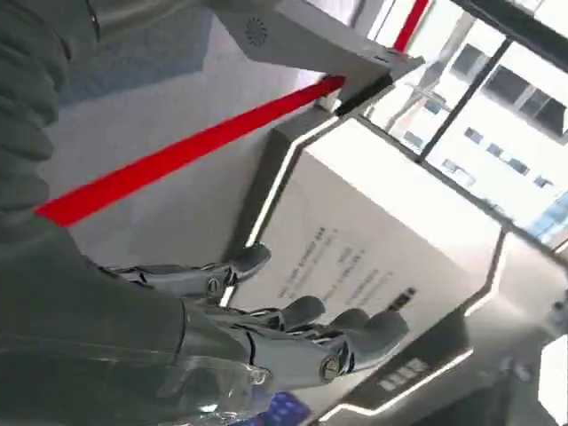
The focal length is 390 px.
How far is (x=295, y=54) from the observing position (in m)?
1.236

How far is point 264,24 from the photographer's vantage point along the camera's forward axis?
4.101ft

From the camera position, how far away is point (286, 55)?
125.7 cm

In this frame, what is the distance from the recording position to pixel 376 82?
1.110 meters

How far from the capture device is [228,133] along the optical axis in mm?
907

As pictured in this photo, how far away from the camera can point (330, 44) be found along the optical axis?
1.156 meters

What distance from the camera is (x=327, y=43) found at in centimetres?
115.9
